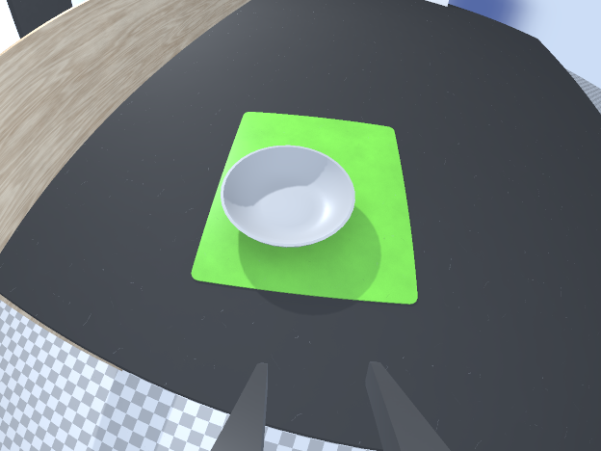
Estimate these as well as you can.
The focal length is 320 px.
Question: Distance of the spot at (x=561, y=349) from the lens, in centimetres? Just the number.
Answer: 27.0

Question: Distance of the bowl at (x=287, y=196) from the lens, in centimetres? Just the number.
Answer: 36.3

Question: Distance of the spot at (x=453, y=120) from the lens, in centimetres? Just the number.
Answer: 49.5

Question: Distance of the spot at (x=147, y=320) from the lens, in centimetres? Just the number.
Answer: 27.2

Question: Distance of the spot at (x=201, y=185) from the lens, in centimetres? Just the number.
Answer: 37.3

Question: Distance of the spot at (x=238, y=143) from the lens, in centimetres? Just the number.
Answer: 41.9

